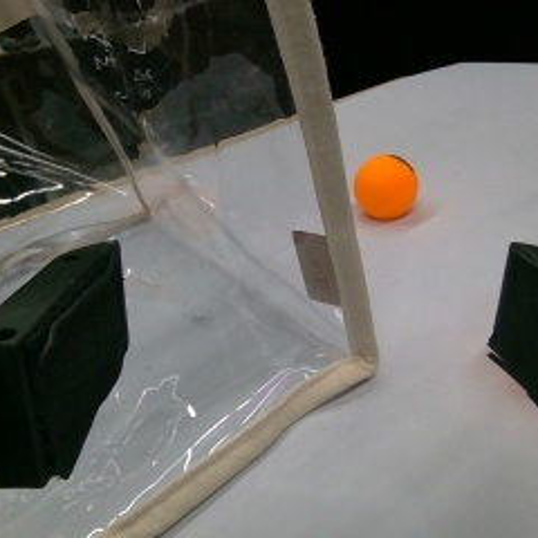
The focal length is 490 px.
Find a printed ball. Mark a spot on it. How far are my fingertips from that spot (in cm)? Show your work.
Where the fingertips would meet: at (321, 296), depth ~ 11.2 cm
Printed ball: at (386, 187), depth ~ 29.2 cm
Forward = object depth - fingertip depth = 29.2 - 11.2 = 18.0 cm
Right of the fingertips ~ 5.6 cm
Down from the fingertips ~ -5.5 cm
Straight-line distance = sqrt(forward**2 + right**2 + down**2) = sqrt(18.0**2 + 5.6**2 + (-5.5)**2) = 19.6 cm
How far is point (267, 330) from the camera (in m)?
0.232
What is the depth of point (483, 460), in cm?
15.6
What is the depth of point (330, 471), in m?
0.161
